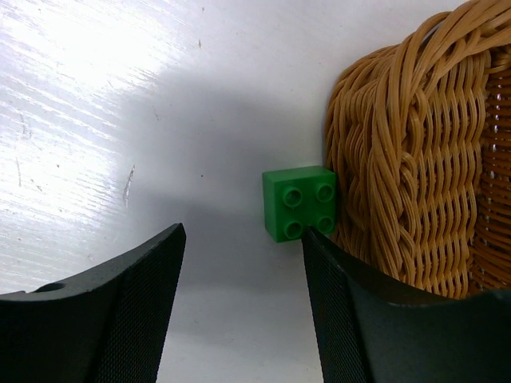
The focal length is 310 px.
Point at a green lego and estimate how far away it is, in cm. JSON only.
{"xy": [300, 193], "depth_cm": 14.1}
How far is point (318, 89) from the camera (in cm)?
15.1
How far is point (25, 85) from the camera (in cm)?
12.1
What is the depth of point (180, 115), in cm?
13.8
